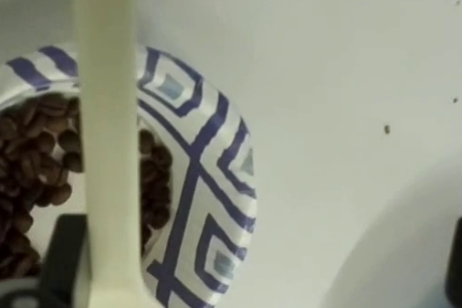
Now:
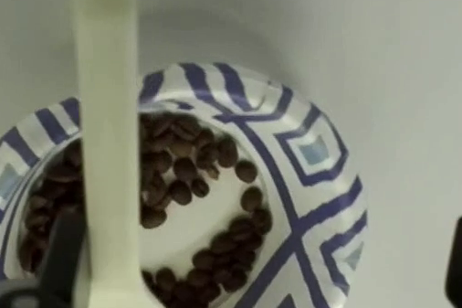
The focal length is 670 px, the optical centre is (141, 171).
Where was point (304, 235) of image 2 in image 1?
[200, 158]
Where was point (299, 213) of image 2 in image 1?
[189, 141]
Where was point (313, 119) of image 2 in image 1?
[154, 62]
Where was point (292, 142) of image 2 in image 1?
[148, 86]
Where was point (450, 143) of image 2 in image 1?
[311, 20]
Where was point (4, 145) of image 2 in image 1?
out of view
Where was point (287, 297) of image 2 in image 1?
[207, 217]
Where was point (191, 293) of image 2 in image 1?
hidden
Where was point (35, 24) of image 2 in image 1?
out of view
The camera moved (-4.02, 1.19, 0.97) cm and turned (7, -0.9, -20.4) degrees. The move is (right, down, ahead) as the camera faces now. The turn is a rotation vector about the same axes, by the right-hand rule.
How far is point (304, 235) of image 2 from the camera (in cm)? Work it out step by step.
Same point in image 1: (200, 158)
Lens distortion: small
Without the rotation = (200, 158) rotated by (-7, 0.9, 20.4) degrees = (197, 262)
Shift in x = 197 - 304 = -107 px
Pixels from centre = 197 - 141 = 56 px
Depth = (focal length * move right - pixels from centre * move ahead) / shift = (670 * (-4.02) - 56 * 0.97) / (-107) = (-2693.4 - 54.32) / (-107) = -2747.72 / (-107) = 25.7 cm
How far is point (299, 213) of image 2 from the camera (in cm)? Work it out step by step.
Same point in image 1: (189, 141)
Lens distortion: small
Without the rotation = (189, 141) rotated by (-7, 0.9, 20.4) degrees = (193, 242)
Shift in x = 193 - 299 = -106 px
Pixels from centre = 193 - 141 = 52 px
Depth = (focal length * move right - pixels from centre * move ahead) / shift = (670 * (-4.02) - 52 * 0.97) / (-106) = (-2693.4 - 50.44) / (-106) = -2743.84 / (-106) = 25.9 cm
